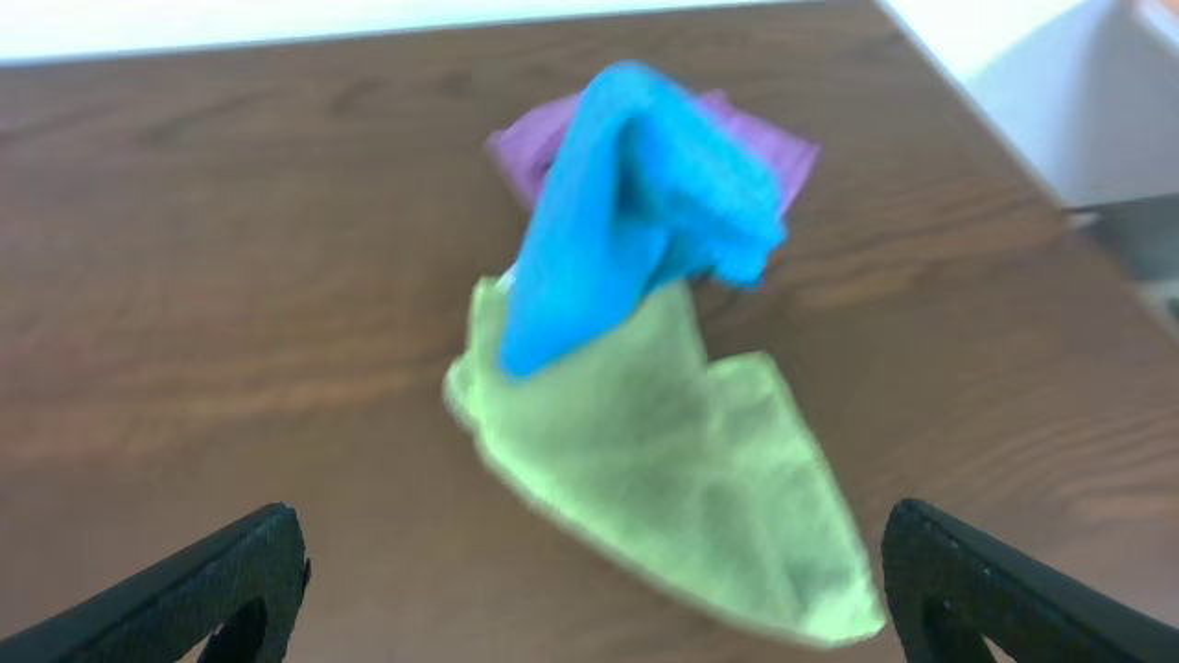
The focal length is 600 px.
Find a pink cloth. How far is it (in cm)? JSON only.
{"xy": [522, 146], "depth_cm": 43.4}
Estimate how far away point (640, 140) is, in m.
0.311
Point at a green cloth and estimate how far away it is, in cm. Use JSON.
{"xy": [649, 442], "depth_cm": 32.8}
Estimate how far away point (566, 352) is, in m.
0.339
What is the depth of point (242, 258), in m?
0.384
